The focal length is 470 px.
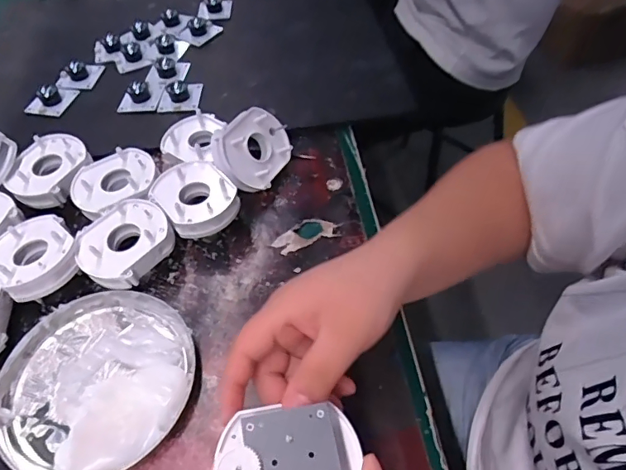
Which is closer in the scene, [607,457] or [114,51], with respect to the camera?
[607,457]

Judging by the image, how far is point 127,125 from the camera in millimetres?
489

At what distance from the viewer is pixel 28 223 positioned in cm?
37.4

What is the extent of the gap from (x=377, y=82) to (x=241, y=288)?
27.8 cm

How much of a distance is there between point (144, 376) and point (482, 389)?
0.342 m

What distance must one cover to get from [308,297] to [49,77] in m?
0.465

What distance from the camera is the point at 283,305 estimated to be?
259 mm

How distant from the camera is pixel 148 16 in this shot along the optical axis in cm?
61.1

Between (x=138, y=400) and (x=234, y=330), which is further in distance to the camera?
(x=234, y=330)

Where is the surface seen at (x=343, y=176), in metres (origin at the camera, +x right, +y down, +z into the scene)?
(0.028, -0.053, 0.431)

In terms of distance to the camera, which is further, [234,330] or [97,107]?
[97,107]

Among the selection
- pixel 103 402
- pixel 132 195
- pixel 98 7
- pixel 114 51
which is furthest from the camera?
pixel 98 7

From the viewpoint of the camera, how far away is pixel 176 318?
0.343 m

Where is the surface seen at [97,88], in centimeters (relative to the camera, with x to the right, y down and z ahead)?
(-24.0, -16.2, 52.0)

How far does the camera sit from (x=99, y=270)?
34.5cm

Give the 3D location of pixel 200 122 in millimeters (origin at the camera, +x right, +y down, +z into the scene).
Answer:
(-106, -106, 443)

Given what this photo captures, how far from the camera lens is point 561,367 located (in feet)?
0.930

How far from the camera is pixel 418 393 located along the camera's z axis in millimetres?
312

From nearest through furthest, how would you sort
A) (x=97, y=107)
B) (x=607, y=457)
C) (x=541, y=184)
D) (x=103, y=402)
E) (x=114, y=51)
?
(x=607, y=457), (x=103, y=402), (x=541, y=184), (x=97, y=107), (x=114, y=51)

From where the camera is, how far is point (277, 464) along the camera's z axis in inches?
8.28

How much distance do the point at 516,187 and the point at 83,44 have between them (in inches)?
20.56

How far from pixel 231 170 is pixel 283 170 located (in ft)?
0.183

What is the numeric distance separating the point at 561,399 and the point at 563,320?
4.9cm
